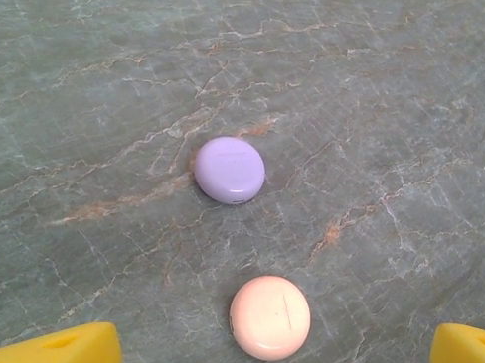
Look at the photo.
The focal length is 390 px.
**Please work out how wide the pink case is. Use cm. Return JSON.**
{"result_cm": 4.9}

